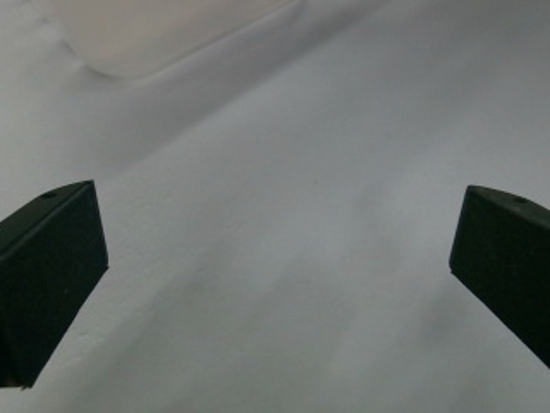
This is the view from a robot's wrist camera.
Between the point at (423, 160) and the point at (526, 50), the one that comes first in depth is the point at (423, 160).
Looking at the point at (155, 210) and the point at (179, 117), the one further back is the point at (179, 117).
In this image, the depth of the point at (253, 193) is roughly 14.4 cm.
